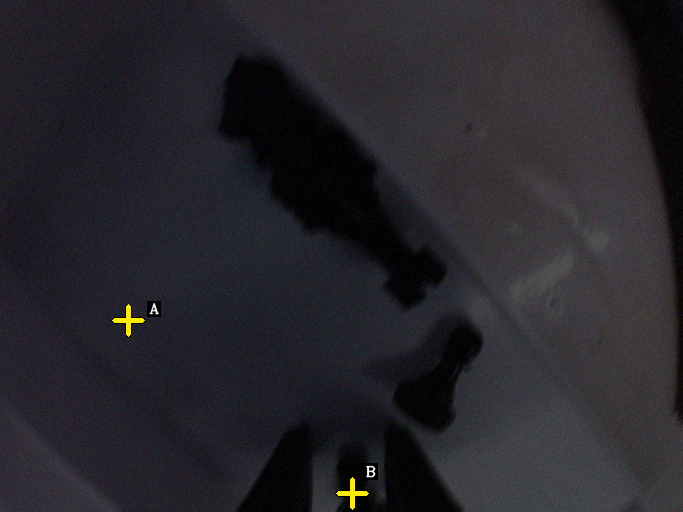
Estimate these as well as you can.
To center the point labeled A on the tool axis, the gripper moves 0.059 m to the left and 0.032 m up.
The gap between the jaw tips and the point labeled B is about 0.019 m.
